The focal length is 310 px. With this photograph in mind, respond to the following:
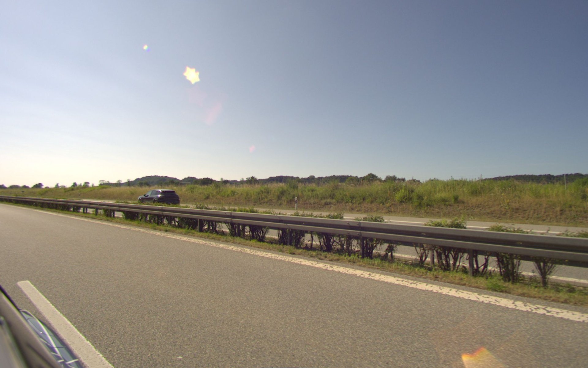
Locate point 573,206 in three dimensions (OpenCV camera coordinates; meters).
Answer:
(16.13, 1.28, 17.34)

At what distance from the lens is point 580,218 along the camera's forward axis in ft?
53.3

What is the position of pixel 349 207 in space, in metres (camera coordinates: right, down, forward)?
(4.91, 1.99, 25.12)

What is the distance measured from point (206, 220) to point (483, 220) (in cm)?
1437

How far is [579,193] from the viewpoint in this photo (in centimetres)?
1840

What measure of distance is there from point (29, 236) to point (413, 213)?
20.9 meters

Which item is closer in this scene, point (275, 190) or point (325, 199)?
point (325, 199)

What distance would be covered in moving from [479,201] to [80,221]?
23280mm

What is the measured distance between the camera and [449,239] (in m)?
4.93

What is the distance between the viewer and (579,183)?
1928 cm

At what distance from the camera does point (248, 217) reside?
8025 mm

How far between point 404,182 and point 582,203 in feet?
35.9

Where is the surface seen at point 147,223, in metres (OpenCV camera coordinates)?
(-6.03, 1.68, 12.98)

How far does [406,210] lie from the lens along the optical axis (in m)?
22.4

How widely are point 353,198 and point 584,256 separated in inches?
878

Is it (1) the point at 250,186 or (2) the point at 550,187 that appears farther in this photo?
(1) the point at 250,186

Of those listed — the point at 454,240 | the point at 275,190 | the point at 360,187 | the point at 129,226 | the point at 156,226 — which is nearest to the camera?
the point at 454,240

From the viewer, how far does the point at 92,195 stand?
208 feet

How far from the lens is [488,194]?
21.0m

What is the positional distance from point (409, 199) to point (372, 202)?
2.79 metres

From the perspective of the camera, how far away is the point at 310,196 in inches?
1149

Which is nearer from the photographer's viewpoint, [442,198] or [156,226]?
[156,226]

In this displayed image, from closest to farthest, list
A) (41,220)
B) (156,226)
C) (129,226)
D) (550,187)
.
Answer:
(129,226)
(156,226)
(41,220)
(550,187)
